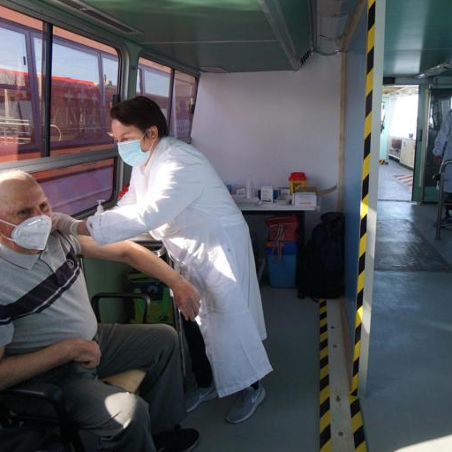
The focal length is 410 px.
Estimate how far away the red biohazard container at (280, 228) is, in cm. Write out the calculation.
Opposite edges: (267, 228), (298, 228)
True size ≈ 33.2 cm
Apparent size = 298 - 267 = 31 px
Depth = focal length · true size / apparent size = 410 · 33.2 / 31 = 439.1 cm
